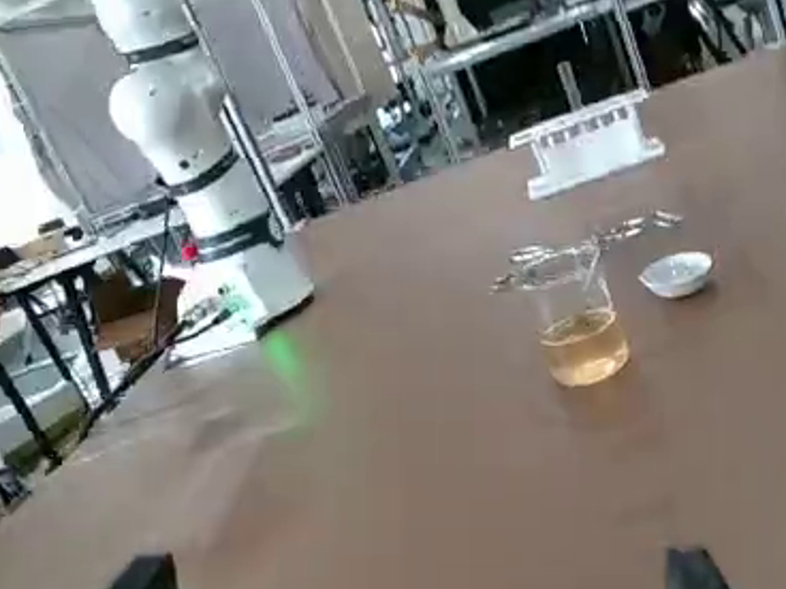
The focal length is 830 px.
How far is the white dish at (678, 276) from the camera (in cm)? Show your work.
Physical span ≈ 6.6 cm
Edges: (641, 275), (710, 275)
Apparent span = 710 - 641 = 69 px
Depth = focal length × physical span / apparent span = 830 × 6.6 / 69 = 79.4 cm
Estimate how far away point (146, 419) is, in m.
1.030
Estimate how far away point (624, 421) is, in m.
0.619
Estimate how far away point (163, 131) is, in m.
1.086
